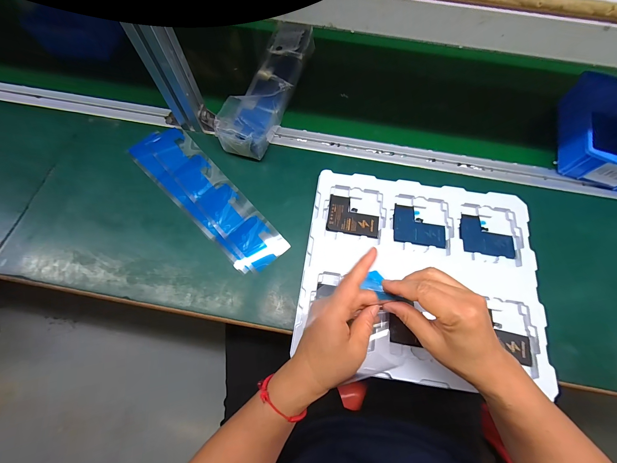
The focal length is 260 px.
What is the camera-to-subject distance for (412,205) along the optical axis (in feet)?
1.35

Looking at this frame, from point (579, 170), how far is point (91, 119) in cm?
84.9

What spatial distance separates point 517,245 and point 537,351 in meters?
0.14

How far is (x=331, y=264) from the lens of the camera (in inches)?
14.58

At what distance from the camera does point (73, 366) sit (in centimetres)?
94.8

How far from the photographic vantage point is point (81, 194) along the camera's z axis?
417mm

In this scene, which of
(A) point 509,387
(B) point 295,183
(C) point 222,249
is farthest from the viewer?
(B) point 295,183

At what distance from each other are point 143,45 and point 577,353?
2.293 ft

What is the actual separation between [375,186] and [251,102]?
25.9 cm

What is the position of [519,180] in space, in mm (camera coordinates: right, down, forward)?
(364, -88, 455)

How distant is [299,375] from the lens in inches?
9.98

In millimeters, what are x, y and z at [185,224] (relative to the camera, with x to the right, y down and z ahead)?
(-187, -11, 402)

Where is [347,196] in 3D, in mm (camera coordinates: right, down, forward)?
(61, -55, 416)

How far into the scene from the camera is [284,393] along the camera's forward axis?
0.845 ft

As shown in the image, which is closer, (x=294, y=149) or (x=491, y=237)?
(x=491, y=237)

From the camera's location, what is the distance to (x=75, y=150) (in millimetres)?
440

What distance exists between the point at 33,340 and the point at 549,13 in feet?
5.19

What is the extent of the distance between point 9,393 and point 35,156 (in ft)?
3.31

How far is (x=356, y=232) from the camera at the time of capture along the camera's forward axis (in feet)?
1.29

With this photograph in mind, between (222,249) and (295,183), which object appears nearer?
(222,249)

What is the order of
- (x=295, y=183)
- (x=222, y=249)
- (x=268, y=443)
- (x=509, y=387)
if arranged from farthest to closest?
(x=295, y=183) > (x=222, y=249) > (x=268, y=443) > (x=509, y=387)

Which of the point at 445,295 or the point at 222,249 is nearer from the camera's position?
the point at 445,295

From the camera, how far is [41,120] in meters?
0.46
